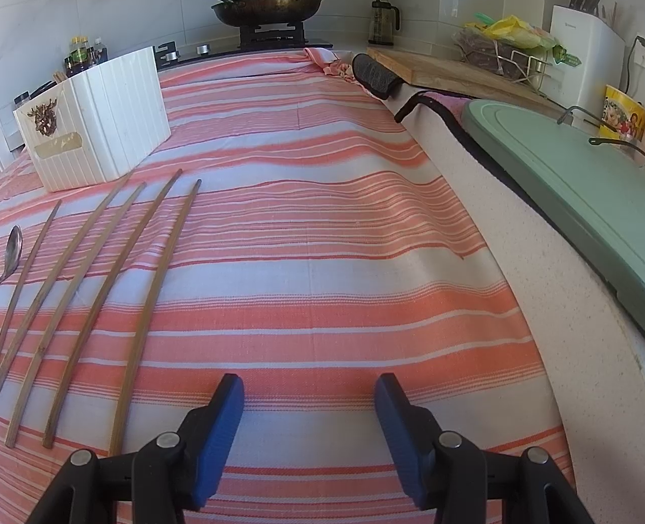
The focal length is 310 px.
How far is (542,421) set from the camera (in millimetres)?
91

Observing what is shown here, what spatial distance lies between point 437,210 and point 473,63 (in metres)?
0.589

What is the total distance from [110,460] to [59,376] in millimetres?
94

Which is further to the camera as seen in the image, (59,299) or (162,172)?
(162,172)

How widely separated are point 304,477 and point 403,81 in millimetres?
340

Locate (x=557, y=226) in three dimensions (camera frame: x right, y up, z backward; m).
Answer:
(0.090, 0.017, -0.094)

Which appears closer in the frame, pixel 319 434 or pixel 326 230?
pixel 319 434

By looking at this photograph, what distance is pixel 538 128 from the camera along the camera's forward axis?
0.557ft

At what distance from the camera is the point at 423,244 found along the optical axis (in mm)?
167

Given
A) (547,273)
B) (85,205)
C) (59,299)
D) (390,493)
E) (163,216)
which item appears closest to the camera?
(390,493)

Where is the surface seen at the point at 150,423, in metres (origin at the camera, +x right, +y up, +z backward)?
(-0.071, -0.065, -0.101)

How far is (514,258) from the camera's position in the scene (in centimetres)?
13.4

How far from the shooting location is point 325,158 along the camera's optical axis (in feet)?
0.820

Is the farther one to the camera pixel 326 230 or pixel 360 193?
pixel 360 193

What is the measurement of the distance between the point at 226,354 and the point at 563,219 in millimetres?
150

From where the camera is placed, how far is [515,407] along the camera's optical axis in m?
0.098

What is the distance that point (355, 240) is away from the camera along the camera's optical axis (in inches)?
7.03

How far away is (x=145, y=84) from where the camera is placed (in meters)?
0.254

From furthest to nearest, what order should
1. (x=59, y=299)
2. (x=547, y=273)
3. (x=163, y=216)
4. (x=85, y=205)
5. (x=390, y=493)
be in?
(x=85, y=205), (x=163, y=216), (x=59, y=299), (x=547, y=273), (x=390, y=493)

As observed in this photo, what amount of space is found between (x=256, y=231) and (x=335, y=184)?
0.074m

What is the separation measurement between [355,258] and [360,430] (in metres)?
0.091

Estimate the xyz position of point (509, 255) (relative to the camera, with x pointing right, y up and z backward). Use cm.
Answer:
(9.6, 0.6, -13.9)

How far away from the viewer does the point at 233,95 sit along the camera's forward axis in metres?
0.452
